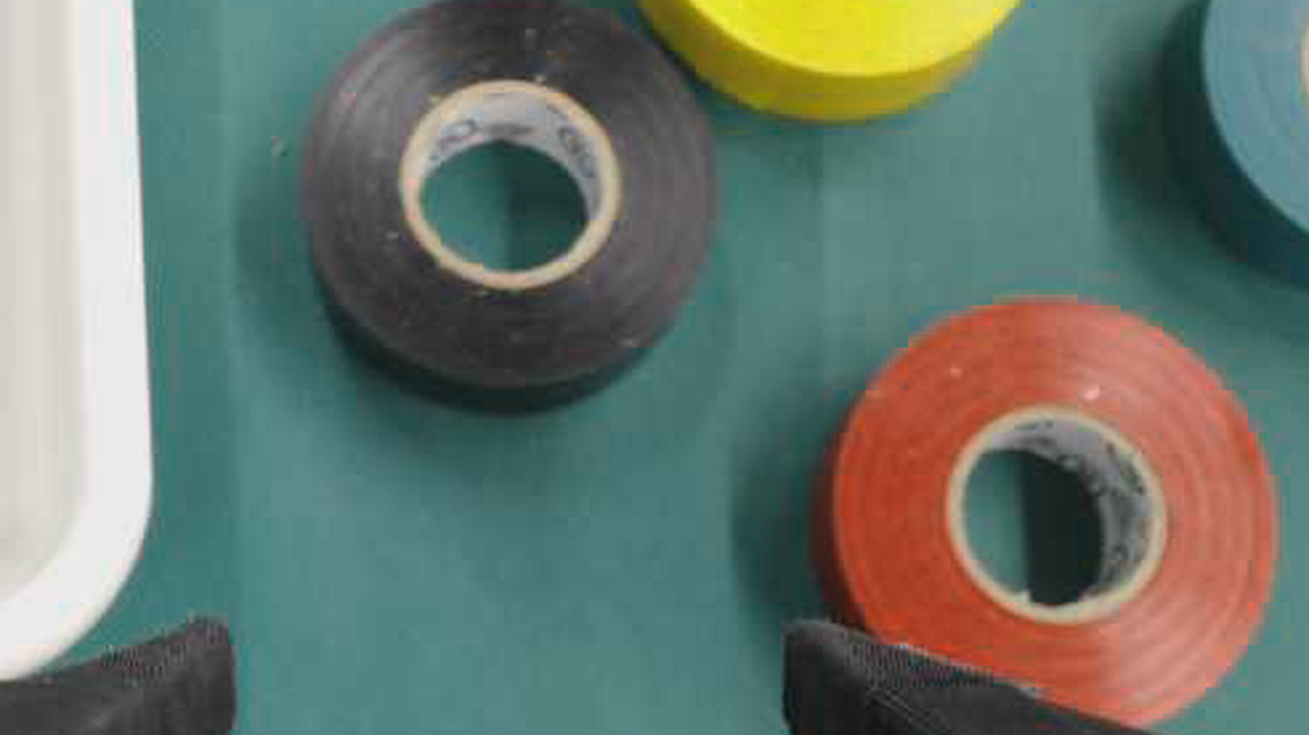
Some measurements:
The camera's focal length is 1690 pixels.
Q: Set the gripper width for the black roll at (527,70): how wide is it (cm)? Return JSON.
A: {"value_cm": 7.0}
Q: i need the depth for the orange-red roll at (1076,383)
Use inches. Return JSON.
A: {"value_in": 11.1}
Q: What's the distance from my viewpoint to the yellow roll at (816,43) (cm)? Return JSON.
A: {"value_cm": 29.0}
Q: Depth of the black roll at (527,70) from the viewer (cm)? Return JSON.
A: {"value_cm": 28.6}
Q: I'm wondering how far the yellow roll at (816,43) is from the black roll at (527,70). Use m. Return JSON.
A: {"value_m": 0.050}
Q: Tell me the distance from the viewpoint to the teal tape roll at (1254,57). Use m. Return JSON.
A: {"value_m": 0.297}
